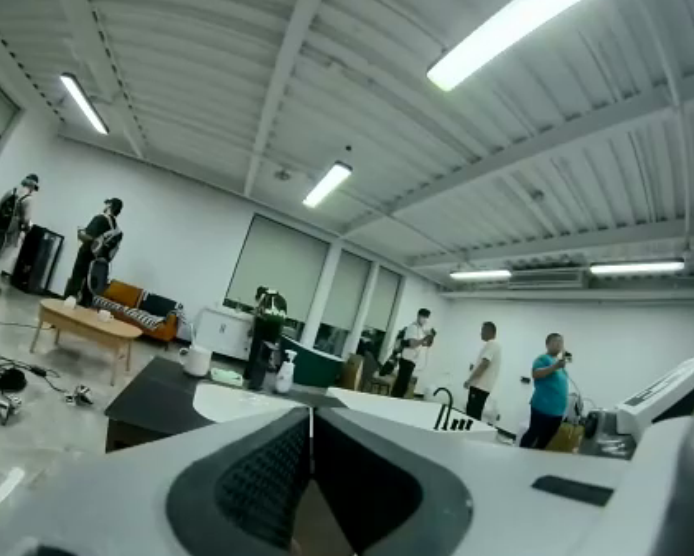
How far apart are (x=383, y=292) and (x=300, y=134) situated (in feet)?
12.277

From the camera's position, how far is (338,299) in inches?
197.44

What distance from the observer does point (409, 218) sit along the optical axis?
3.818 metres

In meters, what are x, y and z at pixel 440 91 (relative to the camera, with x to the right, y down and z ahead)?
(0.766, -1.437, 1.668)

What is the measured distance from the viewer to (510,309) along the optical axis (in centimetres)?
470.4

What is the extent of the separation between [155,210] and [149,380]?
164.45 inches

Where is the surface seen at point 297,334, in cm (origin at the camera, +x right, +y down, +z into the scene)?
(-93.7, 108.1, 462.5)

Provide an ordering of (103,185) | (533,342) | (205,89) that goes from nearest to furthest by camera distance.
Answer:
(205,89) → (103,185) → (533,342)

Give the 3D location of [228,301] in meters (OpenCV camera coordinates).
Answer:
(-2.065, 0.400, 4.013)

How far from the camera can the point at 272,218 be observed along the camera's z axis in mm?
4468

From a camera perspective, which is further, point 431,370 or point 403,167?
point 431,370

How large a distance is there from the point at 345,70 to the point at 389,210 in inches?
83.03

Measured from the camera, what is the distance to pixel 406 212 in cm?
335.0

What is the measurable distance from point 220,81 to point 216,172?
210.6 centimetres

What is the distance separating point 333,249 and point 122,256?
12.744 ft

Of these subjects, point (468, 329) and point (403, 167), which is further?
point (468, 329)

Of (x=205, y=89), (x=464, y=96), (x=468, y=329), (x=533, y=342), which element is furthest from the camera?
(x=468, y=329)

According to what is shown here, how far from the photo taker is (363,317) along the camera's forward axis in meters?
5.135

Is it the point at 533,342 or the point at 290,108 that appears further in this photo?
the point at 533,342

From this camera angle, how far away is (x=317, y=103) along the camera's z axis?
205.6 cm

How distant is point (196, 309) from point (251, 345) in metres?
1.405

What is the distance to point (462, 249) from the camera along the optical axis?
4.325 metres

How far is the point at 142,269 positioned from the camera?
329.5cm
